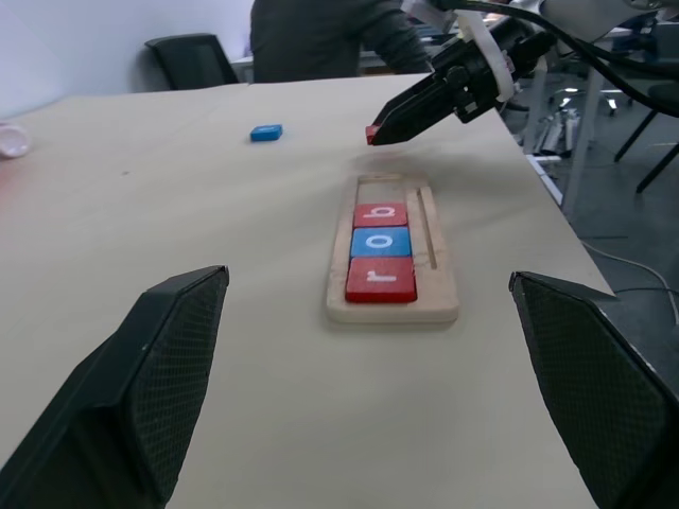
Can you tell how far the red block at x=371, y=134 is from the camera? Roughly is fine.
Approx. 347 millimeters

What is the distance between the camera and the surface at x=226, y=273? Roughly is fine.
Approx. 103 millimeters

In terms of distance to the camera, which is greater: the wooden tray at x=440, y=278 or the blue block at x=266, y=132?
The blue block

